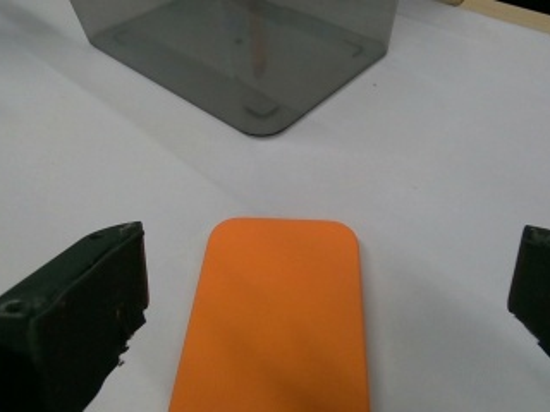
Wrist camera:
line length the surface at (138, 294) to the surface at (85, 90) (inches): 10.6
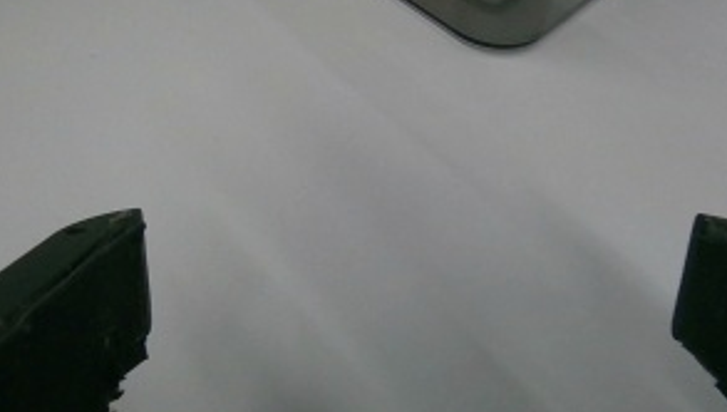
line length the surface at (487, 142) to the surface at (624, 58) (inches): 2.5
